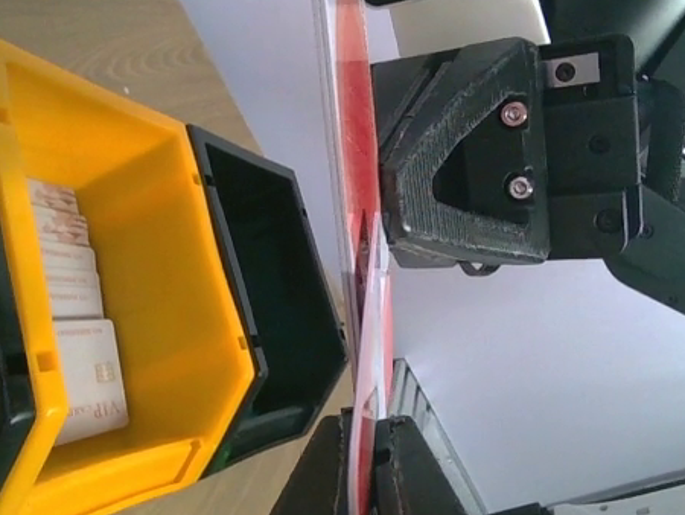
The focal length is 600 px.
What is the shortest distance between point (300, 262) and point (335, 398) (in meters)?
0.176

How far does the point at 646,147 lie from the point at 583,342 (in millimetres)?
461

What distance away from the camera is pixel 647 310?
632 mm

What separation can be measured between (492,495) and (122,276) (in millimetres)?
641

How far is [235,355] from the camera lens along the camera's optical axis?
0.288m

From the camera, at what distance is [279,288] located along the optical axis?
419mm

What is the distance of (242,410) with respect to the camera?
0.300 metres

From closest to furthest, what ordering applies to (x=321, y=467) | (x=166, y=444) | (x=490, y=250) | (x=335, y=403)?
(x=321, y=467), (x=490, y=250), (x=166, y=444), (x=335, y=403)

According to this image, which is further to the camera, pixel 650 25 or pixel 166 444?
pixel 166 444

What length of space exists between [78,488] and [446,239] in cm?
17.6

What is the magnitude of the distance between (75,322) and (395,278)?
16.84 inches

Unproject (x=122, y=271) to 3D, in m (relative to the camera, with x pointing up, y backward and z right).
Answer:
(-0.007, -0.317, -0.115)

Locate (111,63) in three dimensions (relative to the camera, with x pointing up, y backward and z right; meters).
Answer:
(0.136, -0.418, -0.161)

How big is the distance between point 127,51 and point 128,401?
0.265m

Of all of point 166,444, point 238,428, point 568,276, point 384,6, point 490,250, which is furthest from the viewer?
point 568,276

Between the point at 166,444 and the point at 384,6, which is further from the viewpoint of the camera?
the point at 166,444

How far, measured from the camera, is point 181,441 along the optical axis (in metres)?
0.284

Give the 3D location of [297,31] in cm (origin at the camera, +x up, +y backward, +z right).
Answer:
(22.0, -57.7, -4.4)

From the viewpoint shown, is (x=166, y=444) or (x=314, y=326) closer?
(x=166, y=444)

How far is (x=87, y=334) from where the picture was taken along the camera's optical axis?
0.296 meters

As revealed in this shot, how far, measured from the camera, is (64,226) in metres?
0.311

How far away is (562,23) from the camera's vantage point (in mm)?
236

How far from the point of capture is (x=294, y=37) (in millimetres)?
580
